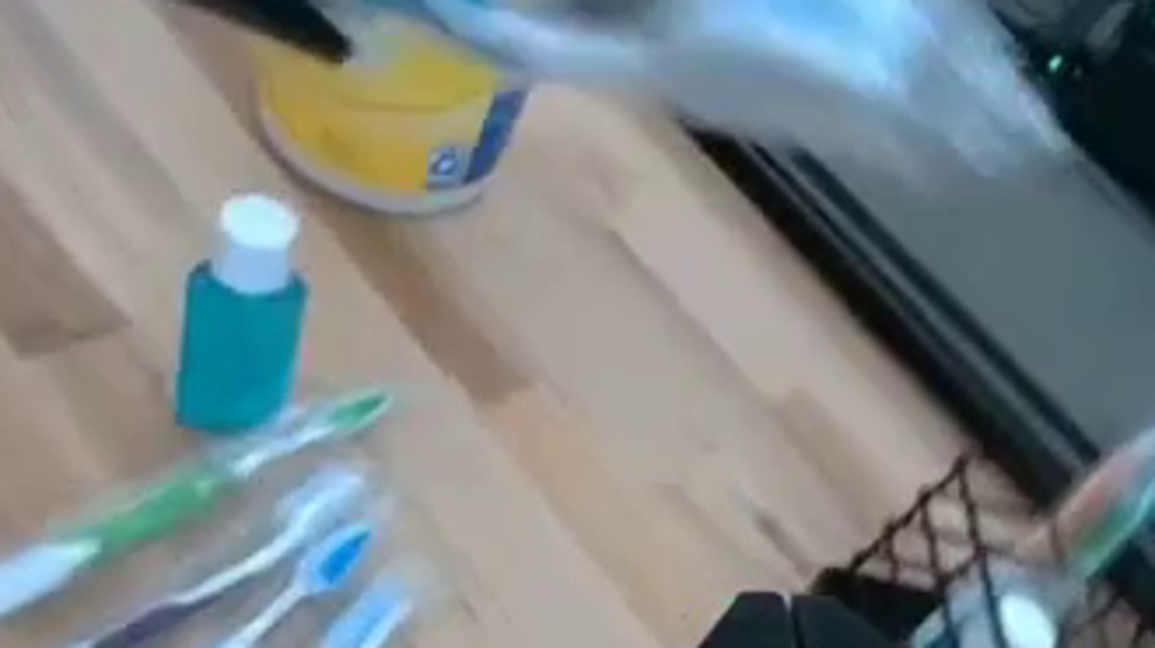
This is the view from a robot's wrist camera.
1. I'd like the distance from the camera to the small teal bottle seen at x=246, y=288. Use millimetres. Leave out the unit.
344
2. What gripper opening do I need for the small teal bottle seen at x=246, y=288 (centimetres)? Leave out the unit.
3.4
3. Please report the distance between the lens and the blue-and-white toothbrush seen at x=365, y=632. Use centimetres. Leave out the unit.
36.4
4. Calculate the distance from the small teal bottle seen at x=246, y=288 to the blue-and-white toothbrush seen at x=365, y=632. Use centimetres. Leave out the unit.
11.3
